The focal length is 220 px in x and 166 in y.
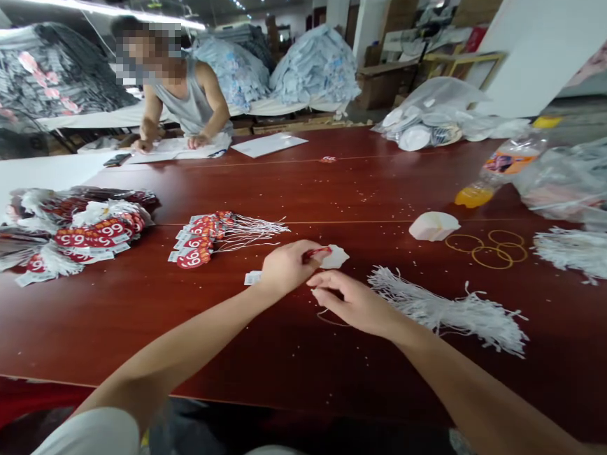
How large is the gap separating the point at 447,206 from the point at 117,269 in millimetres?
915

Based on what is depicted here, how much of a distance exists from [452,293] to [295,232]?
1.132 ft

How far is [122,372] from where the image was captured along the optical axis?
210 millimetres

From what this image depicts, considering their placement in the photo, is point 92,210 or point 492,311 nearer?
point 492,311

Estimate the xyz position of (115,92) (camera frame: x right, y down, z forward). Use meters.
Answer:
(-2.172, -2.068, 2.285)

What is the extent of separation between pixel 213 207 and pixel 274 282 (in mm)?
467

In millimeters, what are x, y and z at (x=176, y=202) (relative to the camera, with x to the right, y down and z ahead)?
(-455, -117, 717)

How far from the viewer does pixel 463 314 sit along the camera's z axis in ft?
1.281

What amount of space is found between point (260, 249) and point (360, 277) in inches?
9.11

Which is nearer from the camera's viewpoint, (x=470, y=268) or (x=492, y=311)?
(x=492, y=311)

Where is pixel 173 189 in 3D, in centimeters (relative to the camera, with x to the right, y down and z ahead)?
(-52.1, -20.1, 80.6)

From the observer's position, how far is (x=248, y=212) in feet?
2.081

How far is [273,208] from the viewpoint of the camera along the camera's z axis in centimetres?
64.6

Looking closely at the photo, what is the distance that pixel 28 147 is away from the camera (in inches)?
55.21

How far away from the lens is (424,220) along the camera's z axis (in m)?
0.533

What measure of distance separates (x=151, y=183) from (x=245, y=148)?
1.591 feet

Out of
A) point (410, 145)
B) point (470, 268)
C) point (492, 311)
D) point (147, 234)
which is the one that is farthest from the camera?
point (410, 145)

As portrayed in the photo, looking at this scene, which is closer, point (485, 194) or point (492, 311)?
point (492, 311)

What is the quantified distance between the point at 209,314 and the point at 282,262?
14.6 cm

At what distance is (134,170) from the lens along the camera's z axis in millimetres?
982

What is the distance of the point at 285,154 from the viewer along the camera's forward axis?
3.252 feet

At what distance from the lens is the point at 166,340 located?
0.801 ft

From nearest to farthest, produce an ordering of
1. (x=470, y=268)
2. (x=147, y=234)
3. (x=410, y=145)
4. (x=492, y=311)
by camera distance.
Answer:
(x=492, y=311), (x=470, y=268), (x=147, y=234), (x=410, y=145)
